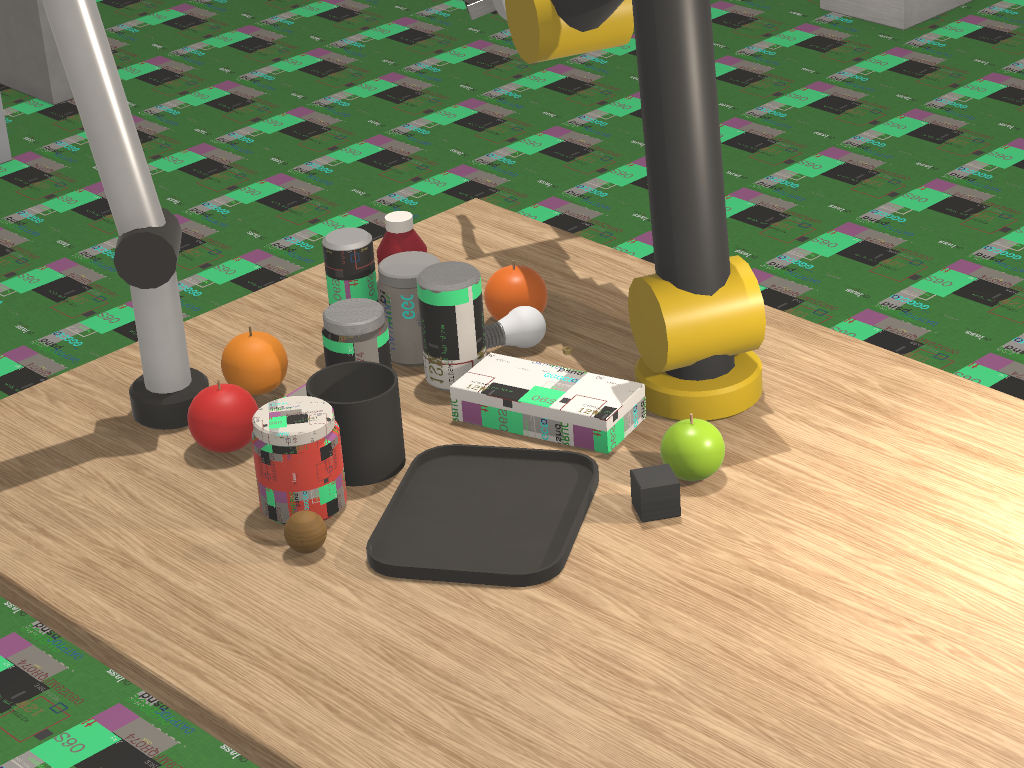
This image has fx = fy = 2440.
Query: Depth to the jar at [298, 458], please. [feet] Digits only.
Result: 7.4
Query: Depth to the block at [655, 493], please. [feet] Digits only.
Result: 7.4
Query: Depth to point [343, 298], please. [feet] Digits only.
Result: 8.5
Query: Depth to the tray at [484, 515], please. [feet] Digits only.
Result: 7.5
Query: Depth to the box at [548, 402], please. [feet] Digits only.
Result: 7.9
